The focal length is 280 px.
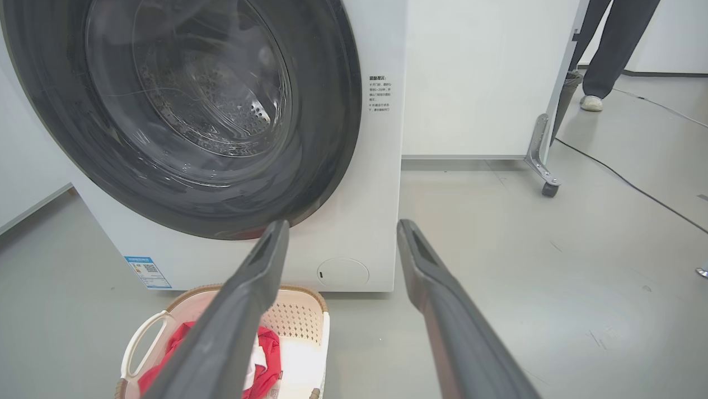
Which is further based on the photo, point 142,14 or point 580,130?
point 580,130

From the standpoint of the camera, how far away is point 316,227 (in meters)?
0.524

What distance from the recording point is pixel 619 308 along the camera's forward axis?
22.56 inches

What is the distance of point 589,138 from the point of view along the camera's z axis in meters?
1.374

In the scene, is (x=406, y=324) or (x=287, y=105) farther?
(x=406, y=324)

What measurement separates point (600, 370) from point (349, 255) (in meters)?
0.511

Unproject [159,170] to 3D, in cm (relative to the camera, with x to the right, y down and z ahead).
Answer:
(-33.5, -5.0, 47.7)

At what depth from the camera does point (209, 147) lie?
493 mm

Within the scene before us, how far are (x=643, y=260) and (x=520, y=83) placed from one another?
627 millimetres

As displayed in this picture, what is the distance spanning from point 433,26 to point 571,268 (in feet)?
2.556

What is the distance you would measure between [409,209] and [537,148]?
0.545m

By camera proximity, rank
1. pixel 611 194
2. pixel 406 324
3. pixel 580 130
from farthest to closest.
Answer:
1. pixel 580 130
2. pixel 611 194
3. pixel 406 324

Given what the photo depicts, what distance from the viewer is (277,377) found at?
469 mm

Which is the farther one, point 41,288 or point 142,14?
point 41,288

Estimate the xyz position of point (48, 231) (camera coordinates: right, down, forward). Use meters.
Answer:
(-1.165, 0.117, 0.997)

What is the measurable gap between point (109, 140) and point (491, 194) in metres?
1.061

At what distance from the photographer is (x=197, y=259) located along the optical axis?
582 millimetres

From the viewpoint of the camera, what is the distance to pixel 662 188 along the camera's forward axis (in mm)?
958

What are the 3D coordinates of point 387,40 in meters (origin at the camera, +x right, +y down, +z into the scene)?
(0.042, -0.200, 0.365)

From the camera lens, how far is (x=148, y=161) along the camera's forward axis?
18.72 inches

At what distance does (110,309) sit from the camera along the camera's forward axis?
2.179 feet

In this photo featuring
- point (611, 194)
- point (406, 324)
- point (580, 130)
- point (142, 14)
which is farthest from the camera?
point (580, 130)

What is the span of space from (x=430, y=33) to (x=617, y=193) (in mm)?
852
